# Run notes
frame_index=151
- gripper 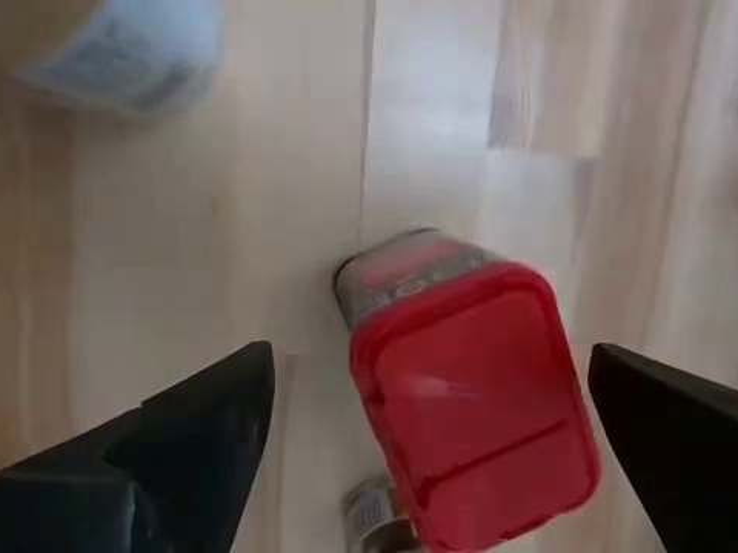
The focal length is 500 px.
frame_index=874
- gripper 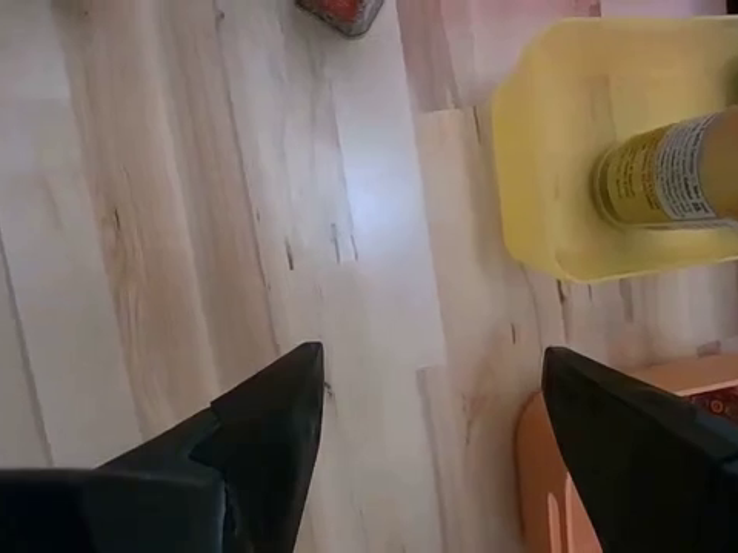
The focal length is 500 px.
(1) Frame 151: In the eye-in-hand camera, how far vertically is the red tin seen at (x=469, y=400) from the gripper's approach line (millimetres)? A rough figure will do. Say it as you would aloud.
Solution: down: eight millimetres
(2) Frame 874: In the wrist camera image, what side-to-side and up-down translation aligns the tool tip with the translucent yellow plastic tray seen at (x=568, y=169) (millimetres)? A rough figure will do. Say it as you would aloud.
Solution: right: one hundred millimetres, then up: ten millimetres
